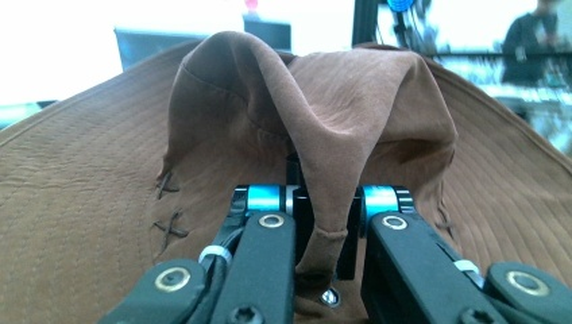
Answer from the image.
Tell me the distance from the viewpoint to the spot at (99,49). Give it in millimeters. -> 1396 millimeters
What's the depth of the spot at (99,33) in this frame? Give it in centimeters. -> 138.4 centimeters
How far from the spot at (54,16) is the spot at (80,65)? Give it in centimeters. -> 20.6 centimeters
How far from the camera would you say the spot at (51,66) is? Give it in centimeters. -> 128.3 centimeters
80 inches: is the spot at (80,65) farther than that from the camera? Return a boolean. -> False
